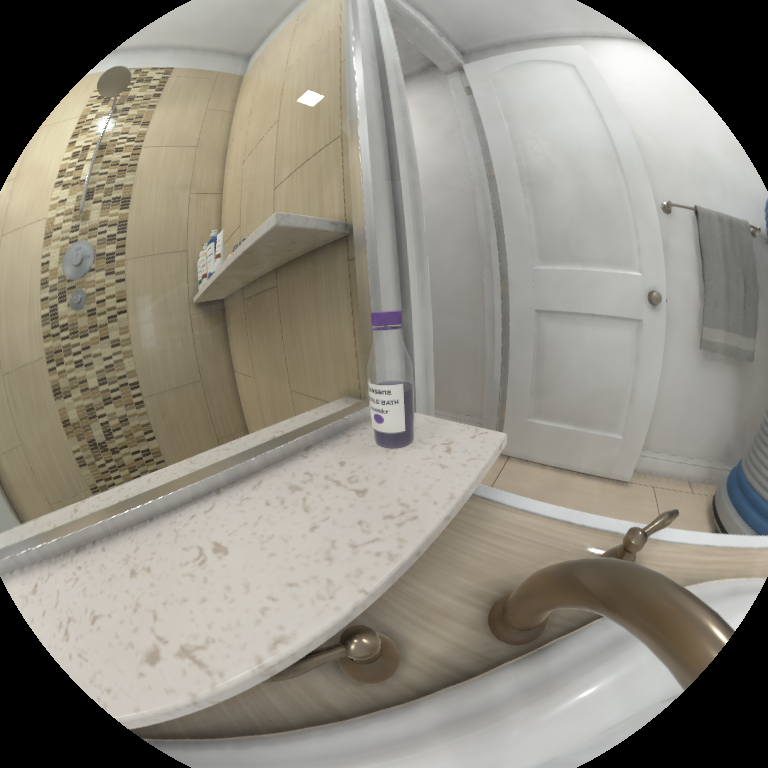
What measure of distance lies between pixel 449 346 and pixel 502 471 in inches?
30.84

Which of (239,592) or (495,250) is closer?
(239,592)

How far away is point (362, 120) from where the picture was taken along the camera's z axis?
11.77 inches

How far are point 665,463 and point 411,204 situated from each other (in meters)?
1.662

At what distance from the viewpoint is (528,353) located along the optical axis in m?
1.086

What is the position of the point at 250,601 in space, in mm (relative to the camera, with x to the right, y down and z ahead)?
(-94, 154, 120)

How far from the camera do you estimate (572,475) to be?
1.016 meters

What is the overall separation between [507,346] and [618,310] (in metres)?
0.591

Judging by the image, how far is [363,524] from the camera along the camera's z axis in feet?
0.669

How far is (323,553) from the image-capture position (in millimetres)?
172

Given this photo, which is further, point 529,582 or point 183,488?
point 183,488

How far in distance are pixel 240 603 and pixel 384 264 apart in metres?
0.507

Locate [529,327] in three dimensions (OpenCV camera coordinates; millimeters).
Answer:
(674, -262, 1051)

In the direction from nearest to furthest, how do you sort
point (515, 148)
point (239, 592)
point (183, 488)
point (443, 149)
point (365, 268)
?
point (239, 592), point (183, 488), point (365, 268), point (515, 148), point (443, 149)

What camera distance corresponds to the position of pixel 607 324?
0.801m

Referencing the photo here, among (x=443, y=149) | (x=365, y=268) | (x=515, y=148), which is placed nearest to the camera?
(x=365, y=268)

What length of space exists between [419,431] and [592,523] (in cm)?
30.2

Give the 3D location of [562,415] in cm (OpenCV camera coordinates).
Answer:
(85.9, 15.2, 103.6)

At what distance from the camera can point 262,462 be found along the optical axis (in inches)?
11.40

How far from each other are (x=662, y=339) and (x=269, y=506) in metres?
1.383

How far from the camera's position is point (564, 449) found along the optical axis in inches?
41.47

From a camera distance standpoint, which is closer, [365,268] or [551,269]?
[365,268]

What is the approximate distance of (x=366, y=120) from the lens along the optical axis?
0.305 metres
